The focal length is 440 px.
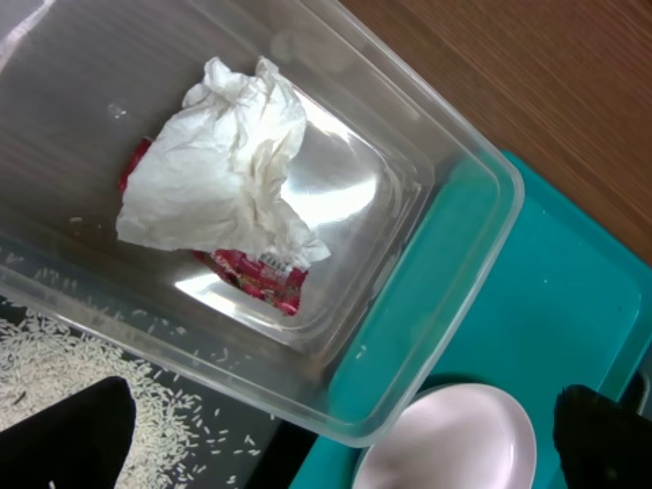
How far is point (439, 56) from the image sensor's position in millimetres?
342

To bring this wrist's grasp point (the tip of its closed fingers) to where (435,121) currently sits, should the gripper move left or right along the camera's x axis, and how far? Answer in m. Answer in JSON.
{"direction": "right", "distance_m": 0.058}

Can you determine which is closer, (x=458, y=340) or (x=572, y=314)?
(x=458, y=340)

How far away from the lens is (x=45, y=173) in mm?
273

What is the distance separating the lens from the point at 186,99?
0.869ft

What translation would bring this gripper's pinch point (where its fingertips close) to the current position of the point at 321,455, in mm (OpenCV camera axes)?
(-7, 135, 258)

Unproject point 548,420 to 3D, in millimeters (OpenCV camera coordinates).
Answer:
(222, 176, 426)

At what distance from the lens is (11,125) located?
26.4cm

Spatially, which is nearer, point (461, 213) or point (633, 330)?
point (461, 213)

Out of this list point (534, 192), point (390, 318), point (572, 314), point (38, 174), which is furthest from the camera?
point (572, 314)

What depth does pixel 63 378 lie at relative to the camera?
289 millimetres

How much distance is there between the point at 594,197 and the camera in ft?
1.34

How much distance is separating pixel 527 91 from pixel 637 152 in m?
0.15

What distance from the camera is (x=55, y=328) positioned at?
0.931ft

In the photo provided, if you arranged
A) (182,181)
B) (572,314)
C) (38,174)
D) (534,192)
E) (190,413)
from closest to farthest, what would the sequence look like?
(182,181) < (38,174) < (190,413) < (534,192) < (572,314)

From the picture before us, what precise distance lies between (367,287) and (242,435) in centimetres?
14.6

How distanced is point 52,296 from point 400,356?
0.786 ft

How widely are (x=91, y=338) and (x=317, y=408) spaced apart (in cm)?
16.2

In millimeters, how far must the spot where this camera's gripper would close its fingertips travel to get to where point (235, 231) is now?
181

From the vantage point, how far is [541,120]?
379mm

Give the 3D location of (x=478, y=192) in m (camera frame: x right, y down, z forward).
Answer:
(0.103, -0.035, 0.292)

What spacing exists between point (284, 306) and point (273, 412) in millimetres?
71

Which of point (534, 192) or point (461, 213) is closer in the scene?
point (461, 213)

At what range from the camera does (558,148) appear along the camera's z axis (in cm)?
38.9

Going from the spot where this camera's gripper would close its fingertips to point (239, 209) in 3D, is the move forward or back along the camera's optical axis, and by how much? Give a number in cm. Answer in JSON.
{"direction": "forward", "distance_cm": 17.0}

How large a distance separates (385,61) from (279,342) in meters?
0.21

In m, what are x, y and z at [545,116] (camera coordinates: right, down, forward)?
(0.194, -0.114, 0.379)
